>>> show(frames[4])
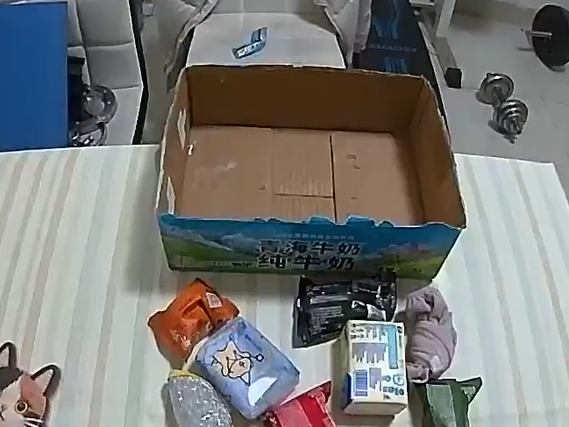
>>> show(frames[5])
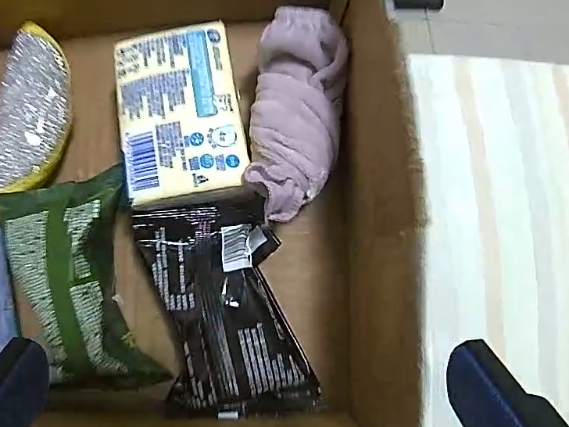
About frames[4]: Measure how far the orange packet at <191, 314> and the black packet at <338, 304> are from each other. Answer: around 160 millimeters
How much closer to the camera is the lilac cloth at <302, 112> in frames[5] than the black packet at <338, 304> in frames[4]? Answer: 349 millimeters
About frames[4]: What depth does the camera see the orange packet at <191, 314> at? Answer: around 557 millimeters
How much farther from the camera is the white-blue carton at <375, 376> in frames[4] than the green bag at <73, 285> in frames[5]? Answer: 300 millimeters
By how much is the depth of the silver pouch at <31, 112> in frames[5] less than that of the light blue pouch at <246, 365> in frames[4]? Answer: 287 millimeters
